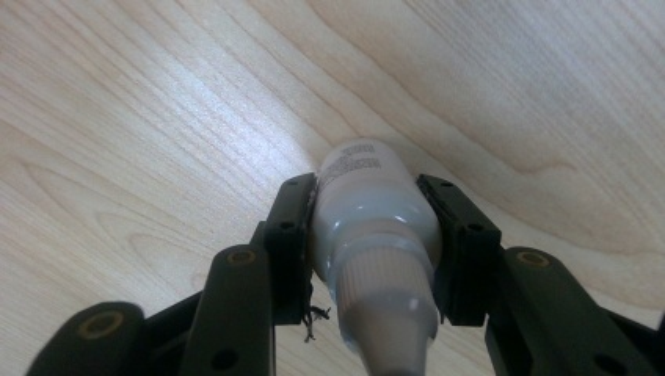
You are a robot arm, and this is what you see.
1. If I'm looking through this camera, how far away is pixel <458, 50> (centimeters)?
10.8 cm
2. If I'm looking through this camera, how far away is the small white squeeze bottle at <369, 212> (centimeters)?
7.5 cm
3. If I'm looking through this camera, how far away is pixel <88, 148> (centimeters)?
12.5 cm
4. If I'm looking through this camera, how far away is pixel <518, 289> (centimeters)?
6.3 cm
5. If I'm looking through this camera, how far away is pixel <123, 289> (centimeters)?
14.7 cm
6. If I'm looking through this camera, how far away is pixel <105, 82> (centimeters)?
11.7 cm
